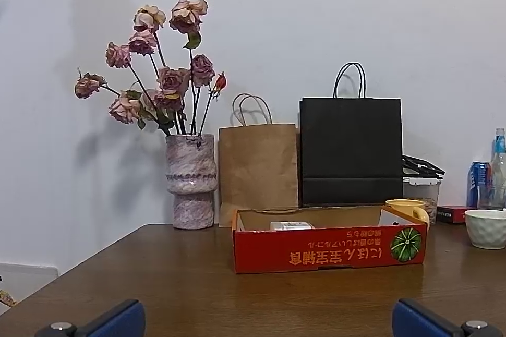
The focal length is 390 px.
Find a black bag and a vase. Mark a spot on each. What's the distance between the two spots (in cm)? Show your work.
Black bag: at (351, 139), depth ≈ 93.4 cm
Vase: at (192, 167), depth ≈ 94.6 cm
Offset across the image ≈ 39.6 cm
Depth offset = 94.6 − 93.4 = 1.2 cm
Distance = √(offset across the image² + depth offset²) = √(39.6² + 1.2²) = 39.6 cm
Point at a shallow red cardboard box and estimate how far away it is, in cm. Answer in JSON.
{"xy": [348, 236], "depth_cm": 61.4}
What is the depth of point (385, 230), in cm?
61.7
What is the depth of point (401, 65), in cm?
100.3
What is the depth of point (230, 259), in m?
0.71
